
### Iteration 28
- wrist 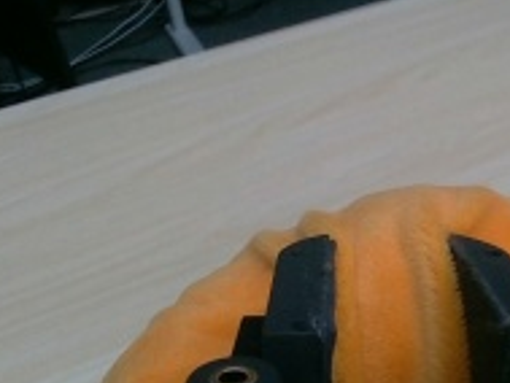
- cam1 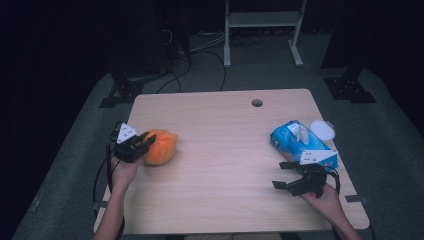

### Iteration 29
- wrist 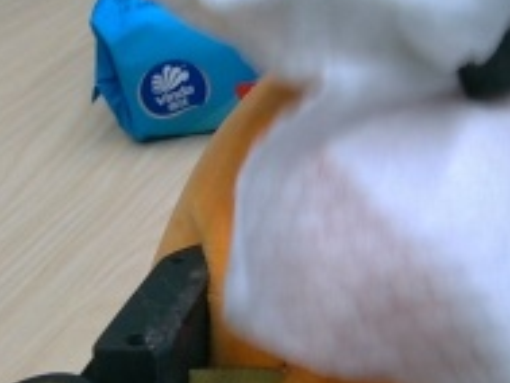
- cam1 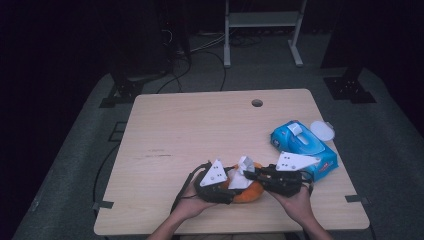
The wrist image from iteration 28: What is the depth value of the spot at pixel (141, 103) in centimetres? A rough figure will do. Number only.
39
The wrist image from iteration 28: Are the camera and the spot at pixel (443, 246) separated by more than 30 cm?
No
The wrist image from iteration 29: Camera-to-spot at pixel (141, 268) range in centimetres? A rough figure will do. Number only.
26
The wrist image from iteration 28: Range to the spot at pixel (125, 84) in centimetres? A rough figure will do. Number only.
41
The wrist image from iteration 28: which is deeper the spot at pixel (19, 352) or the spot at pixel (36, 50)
spot at pixel (36, 50)
